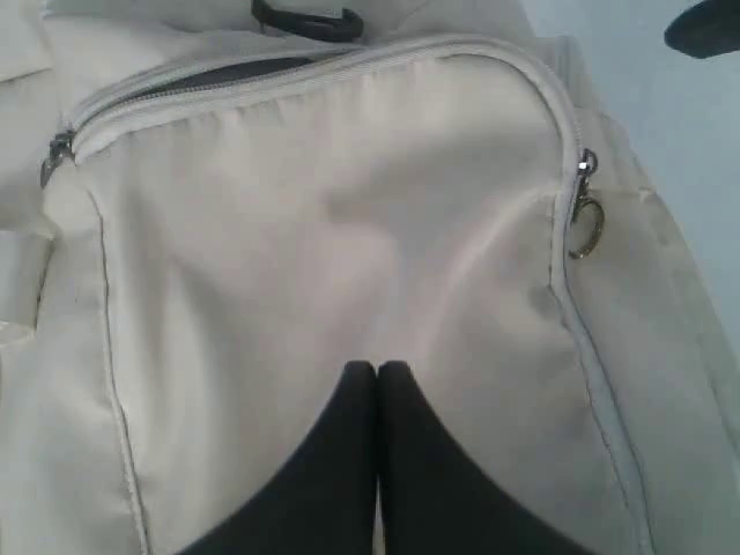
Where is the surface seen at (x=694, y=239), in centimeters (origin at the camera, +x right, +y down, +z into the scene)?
(20.4, -0.8, 36.2)

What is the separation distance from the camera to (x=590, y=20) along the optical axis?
384mm

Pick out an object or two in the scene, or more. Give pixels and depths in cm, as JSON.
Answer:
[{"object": "dark slit", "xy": [221, 72], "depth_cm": 22.8}]

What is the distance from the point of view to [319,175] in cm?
24.2

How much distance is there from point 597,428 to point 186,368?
162 mm

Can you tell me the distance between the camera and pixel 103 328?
0.234 meters

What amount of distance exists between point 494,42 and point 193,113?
0.122 metres

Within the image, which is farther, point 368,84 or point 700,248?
point 700,248

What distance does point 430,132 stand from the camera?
23.4cm

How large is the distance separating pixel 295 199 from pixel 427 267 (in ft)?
0.208

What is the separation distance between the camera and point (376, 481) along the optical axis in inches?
3.60

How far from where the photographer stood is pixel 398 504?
0.069 metres

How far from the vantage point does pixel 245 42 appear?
23.5 centimetres

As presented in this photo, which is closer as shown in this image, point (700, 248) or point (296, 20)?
point (296, 20)

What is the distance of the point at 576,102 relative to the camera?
0.877 feet

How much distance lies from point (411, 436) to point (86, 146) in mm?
193

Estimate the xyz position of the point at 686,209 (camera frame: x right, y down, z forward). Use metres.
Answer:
(0.202, -0.027, 0.366)
